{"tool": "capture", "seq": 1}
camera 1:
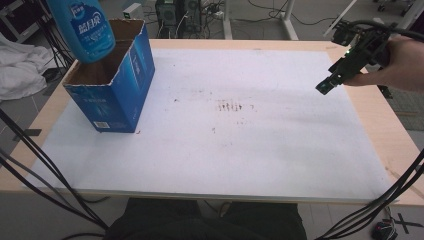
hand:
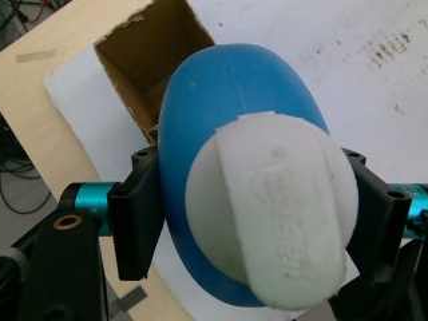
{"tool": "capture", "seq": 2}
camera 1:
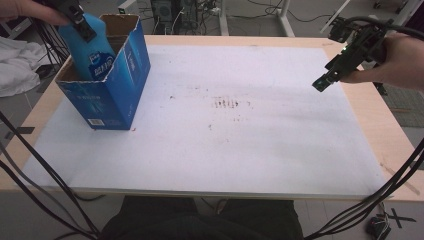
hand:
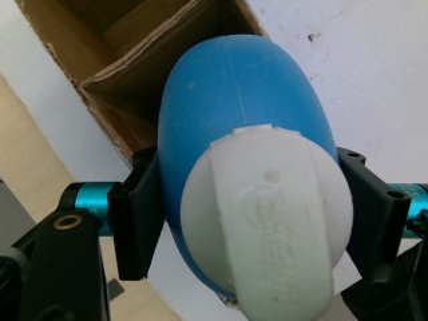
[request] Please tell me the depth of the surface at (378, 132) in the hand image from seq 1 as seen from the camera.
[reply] 40.9 centimeters.
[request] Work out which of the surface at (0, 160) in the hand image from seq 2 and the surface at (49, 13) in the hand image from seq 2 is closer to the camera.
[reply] The surface at (49, 13) in the hand image from seq 2.
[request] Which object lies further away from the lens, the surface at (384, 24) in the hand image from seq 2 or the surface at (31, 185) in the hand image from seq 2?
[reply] The surface at (31, 185) in the hand image from seq 2.
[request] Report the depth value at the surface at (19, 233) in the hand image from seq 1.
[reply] 115.8 centimeters.
